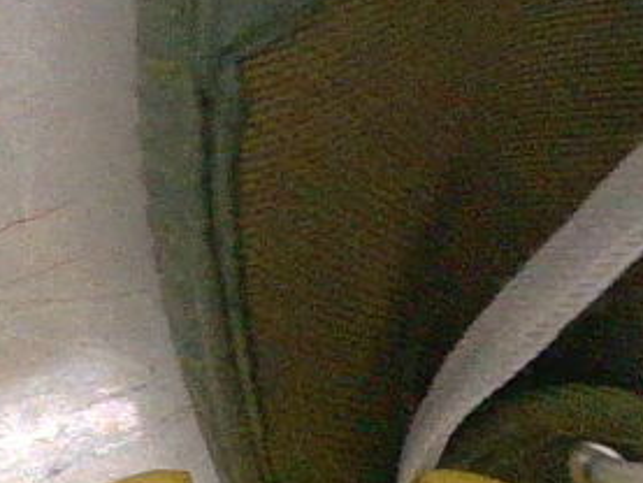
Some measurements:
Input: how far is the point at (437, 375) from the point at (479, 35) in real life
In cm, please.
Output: 3.3
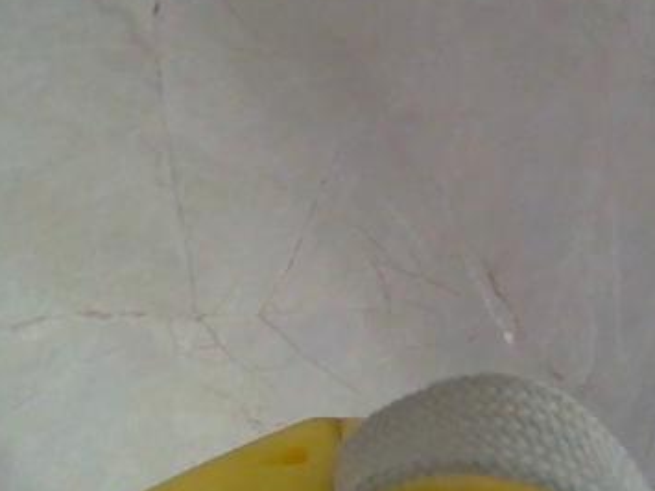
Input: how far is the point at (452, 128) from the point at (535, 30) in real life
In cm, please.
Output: 3.6
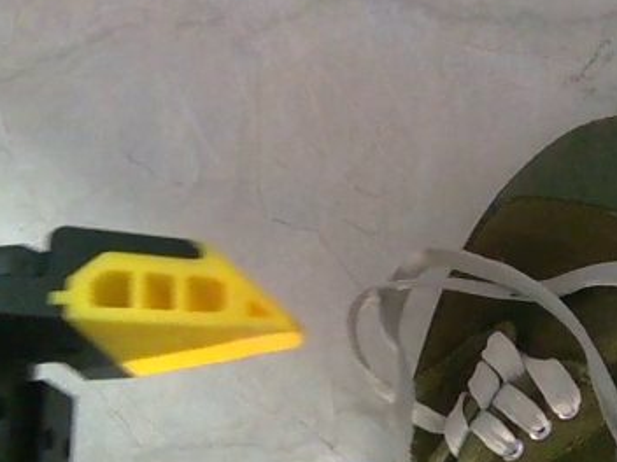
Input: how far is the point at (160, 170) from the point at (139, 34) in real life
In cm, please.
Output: 8.5
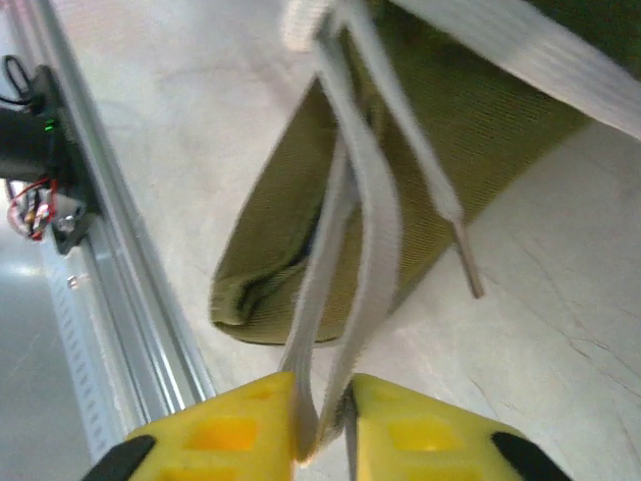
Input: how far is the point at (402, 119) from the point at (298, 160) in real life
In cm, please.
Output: 5.3
